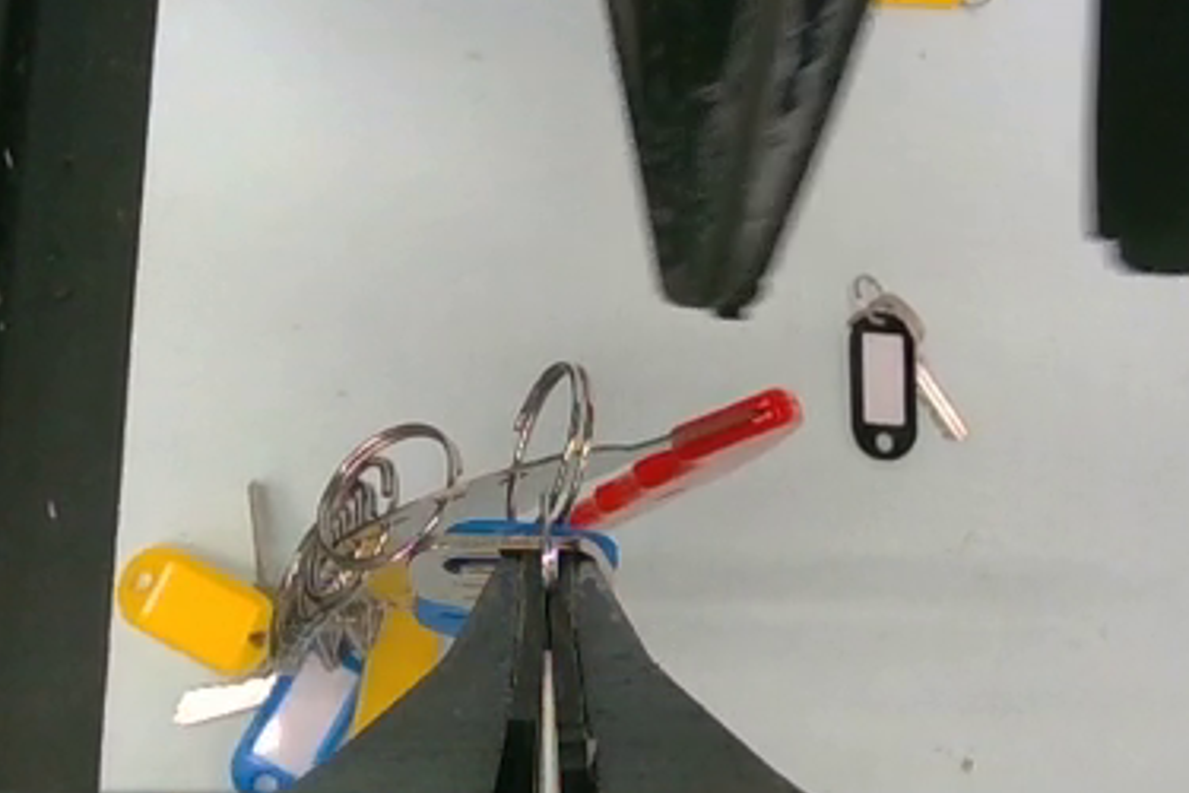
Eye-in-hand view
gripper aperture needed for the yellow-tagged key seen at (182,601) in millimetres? about 23 mm
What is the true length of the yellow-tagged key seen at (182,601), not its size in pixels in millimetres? about 42 mm
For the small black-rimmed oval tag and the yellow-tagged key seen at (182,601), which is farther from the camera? the small black-rimmed oval tag
